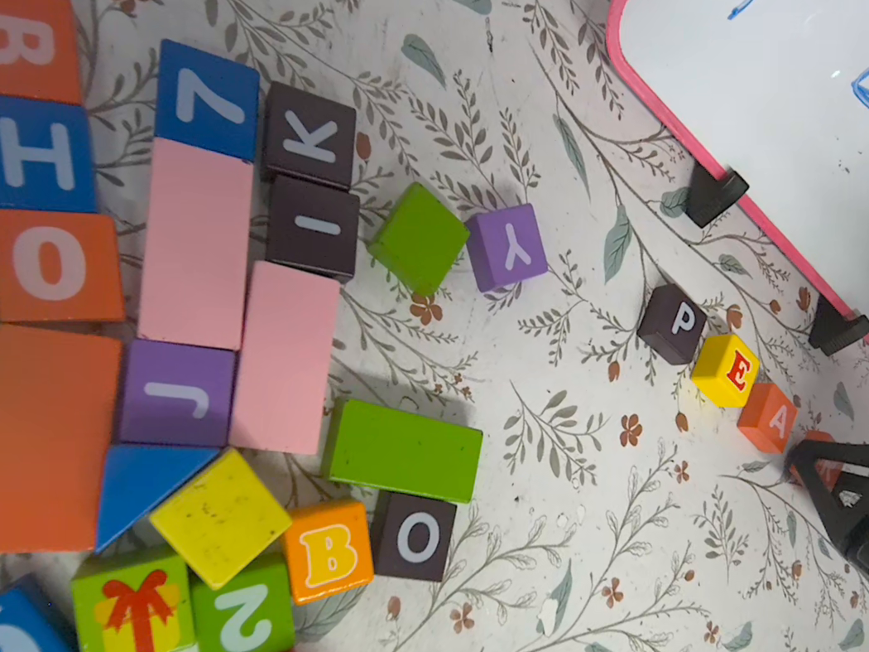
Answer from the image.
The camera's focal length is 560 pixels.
the pink bar at x=200, y=188 estimated length:
2.4 inches
camera range to the pink bar at x=200, y=188:
7.2 inches
